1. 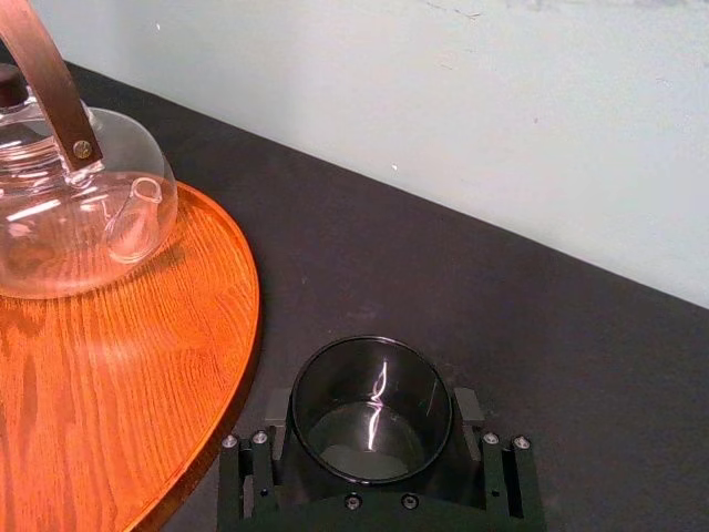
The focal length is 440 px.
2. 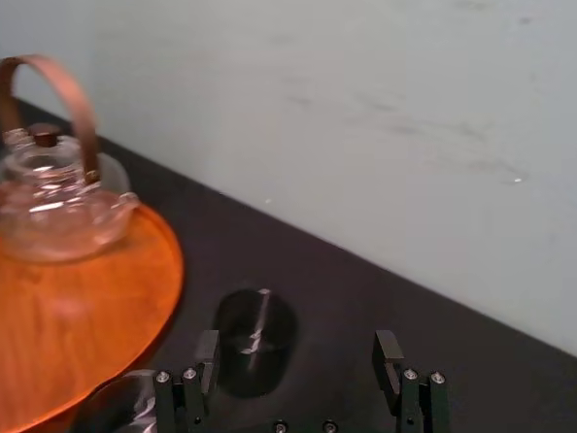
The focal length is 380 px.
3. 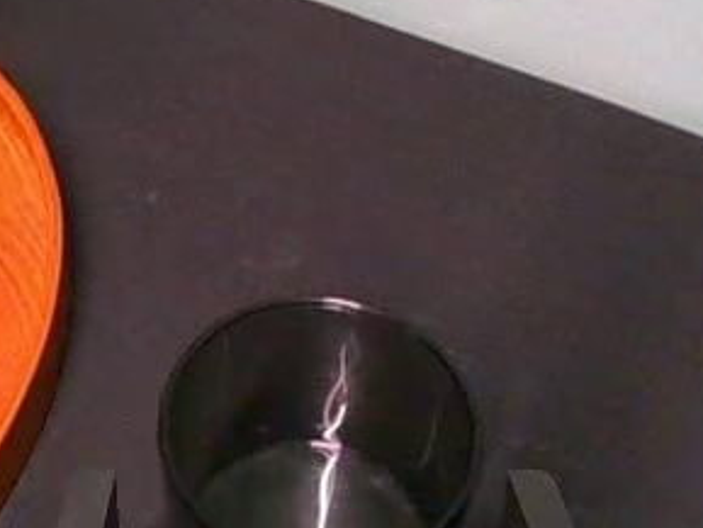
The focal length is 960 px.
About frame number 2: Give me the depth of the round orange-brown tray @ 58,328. Roughly 32.0 cm from the viewpoint.
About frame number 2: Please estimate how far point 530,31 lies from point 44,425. About 46.6 cm apart.
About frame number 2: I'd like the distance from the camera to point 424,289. 44.6 cm.
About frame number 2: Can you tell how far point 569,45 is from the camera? The camera is 30.9 cm from point 569,45.
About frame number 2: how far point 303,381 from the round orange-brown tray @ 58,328 Just about 21.4 cm.
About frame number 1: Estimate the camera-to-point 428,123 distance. It's 33.2 cm away.
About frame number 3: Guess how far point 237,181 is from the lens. Around 32.7 cm.
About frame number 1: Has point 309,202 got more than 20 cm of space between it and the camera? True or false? True.
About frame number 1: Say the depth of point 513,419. Roughly 23.3 cm.
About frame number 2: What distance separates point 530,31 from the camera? Depth: 31.7 cm.
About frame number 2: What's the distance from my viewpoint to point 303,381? 32.1 cm from the camera.
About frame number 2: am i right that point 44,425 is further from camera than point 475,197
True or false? False.
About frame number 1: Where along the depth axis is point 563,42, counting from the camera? About 25.2 cm.
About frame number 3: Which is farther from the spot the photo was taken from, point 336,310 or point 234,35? The farther one is point 234,35.
